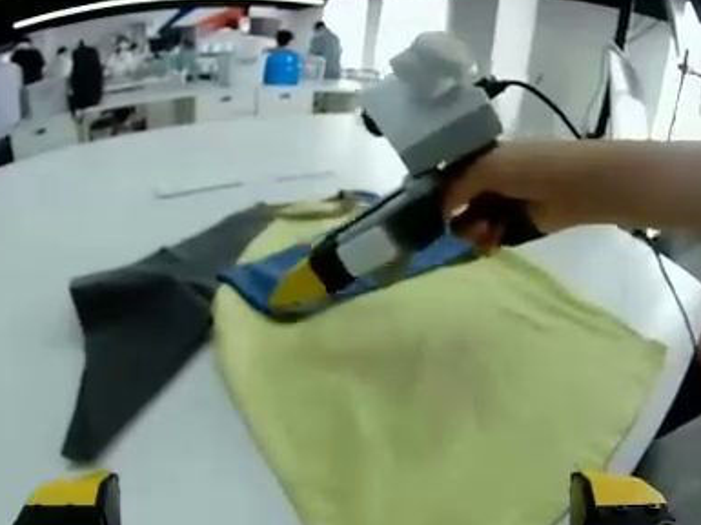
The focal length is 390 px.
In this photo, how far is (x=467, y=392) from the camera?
0.790 feet

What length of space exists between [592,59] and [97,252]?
16.113ft

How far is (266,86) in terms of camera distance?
2379 mm

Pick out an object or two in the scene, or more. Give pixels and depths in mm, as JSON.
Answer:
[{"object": "dark grey sleeve", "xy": [135, 323], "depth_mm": 243}, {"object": "garment", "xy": [445, 387], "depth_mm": 244}]

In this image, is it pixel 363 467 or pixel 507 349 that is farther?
pixel 507 349

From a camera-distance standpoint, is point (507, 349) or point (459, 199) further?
point (507, 349)

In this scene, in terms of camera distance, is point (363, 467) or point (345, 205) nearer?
point (363, 467)

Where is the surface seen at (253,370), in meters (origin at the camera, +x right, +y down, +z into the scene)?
(-0.063, 0.070, 0.239)

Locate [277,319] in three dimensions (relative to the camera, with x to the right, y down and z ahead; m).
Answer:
(-0.054, 0.042, 0.283)

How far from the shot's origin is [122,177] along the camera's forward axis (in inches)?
22.44

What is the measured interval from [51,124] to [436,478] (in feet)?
8.347

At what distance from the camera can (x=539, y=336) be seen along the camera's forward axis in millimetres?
306

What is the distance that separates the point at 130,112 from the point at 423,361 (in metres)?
4.817

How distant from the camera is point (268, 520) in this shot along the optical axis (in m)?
0.161

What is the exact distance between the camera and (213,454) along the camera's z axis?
18.8cm

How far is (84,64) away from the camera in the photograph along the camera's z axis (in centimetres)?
159.1

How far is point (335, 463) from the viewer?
0.615ft

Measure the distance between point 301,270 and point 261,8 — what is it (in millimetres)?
6561
